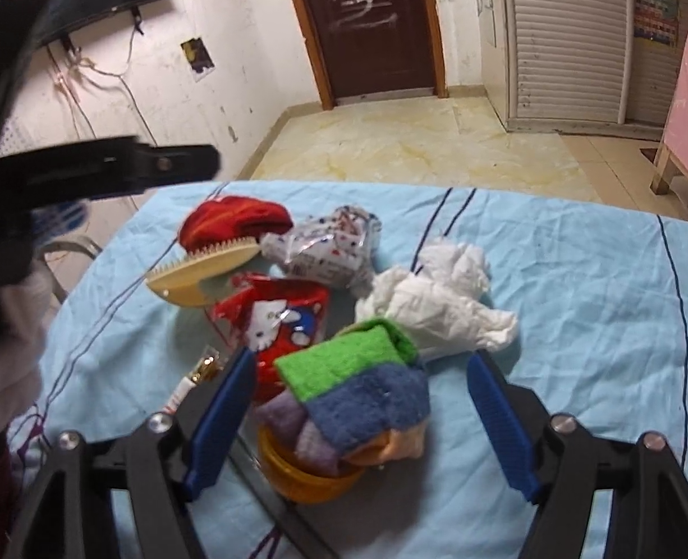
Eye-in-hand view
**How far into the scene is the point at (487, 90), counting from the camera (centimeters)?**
189 cm

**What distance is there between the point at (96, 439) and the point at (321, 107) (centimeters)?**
258 cm

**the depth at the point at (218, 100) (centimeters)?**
157 cm

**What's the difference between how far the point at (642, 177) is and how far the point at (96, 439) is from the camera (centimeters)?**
103 cm

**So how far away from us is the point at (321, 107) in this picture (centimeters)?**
234 cm

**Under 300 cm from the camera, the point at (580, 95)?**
Yes

